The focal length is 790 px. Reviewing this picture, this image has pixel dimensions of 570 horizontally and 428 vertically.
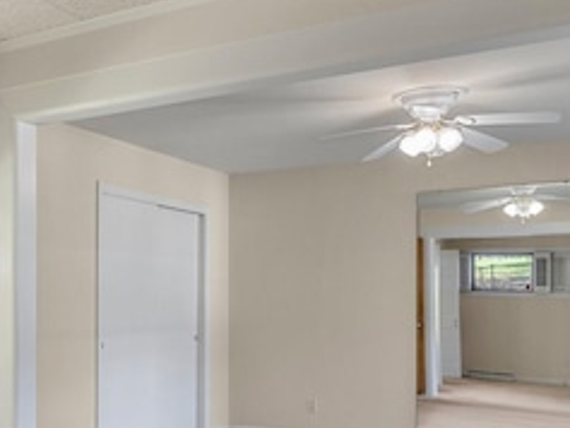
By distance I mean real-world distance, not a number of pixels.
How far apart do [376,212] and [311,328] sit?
1.17 metres

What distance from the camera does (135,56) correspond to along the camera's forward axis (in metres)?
3.38

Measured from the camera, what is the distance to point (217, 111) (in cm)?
518

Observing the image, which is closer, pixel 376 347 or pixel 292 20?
pixel 292 20

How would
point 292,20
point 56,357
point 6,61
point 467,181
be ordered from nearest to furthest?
point 292,20 → point 6,61 → point 56,357 → point 467,181

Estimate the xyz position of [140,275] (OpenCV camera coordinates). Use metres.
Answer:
(-1.17, 0.49, 6.35)

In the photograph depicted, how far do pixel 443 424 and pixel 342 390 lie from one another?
3.05 feet

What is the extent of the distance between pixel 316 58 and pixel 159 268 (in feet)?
12.8

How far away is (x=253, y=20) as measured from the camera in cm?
318

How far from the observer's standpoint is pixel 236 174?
25.7 ft

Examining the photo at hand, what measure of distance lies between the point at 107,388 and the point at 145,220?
147cm

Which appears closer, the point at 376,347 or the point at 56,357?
the point at 56,357

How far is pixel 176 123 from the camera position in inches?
218

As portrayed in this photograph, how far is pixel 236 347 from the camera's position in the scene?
7667mm

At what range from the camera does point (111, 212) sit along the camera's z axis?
236 inches

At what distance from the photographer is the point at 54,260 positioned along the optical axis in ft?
17.4

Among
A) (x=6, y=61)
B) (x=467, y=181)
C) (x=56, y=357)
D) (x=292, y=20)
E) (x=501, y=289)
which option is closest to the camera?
(x=292, y=20)

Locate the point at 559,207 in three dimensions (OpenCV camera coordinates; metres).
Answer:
(2.28, 0.00, 7.66)

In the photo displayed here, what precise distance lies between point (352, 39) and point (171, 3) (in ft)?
2.58

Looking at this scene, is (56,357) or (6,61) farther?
(56,357)

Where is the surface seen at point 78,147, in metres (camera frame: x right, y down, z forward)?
(-1.49, -0.49, 5.61)

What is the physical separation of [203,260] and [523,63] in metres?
3.59

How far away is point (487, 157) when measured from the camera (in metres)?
7.05
